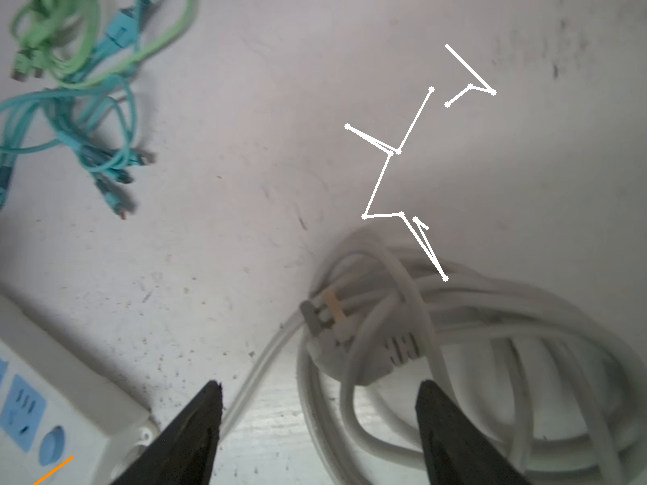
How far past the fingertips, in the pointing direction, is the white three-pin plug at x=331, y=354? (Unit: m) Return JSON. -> {"answer_m": 0.027}
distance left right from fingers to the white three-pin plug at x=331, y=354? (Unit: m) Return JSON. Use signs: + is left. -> {"left_m": -0.006}
